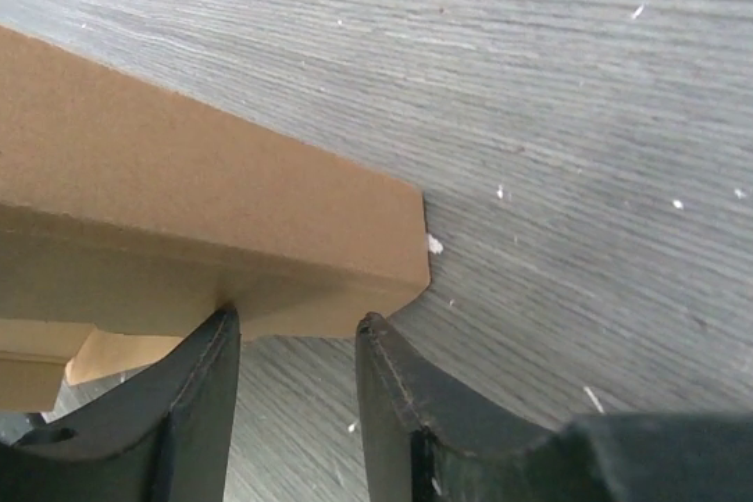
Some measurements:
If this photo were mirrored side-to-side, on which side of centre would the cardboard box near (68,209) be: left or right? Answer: right
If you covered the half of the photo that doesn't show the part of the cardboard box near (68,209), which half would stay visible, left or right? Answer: left
